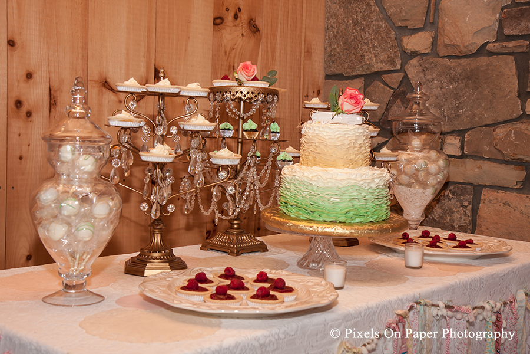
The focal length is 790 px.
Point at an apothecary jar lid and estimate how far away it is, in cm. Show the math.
Pixel: (77, 123)
Edge pixels: (77, 76), (77, 144)
Size in pixels = 144 - 76 = 68 px
Real size ≈ 13.1 cm
Distance = focal length · real size / size in pixels = 790 · 13.1 / 68 = 152.2 cm
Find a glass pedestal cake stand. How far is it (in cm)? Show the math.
Pixel: (327, 233)
Edge pixels: (265, 226), (406, 229)
Size in pixels = √((406 - 265)² + (229 - 226)²) = 141 px
Real size ≈ 31.3 cm
Distance = focal length · real size / size in pixels = 790 · 31.3 / 141 = 175.4 cm
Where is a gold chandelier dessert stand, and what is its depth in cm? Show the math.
Pixel: (256, 98)
Edge pixels: (234, 255), (247, 87)
Size in pixels = √((247 - 234)² + (255 - 87)²) = 169 px
Real size ≈ 44.9 cm
Distance = focal length · real size / size in pixels = 790 · 44.9 / 169 = 209.9 cm
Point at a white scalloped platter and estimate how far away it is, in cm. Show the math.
Pixel: (302, 302)
Edge pixels: (139, 288), (337, 297)
Size in pixels = √((337 - 139)² + (297 - 288)²) = 198 px
Real size ≈ 38.3 cm
Distance = focal length · real size / size in pixels = 790 · 38.3 / 198 = 152.8 cm
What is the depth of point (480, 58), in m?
2.52
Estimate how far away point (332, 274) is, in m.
1.70
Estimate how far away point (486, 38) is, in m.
2.50
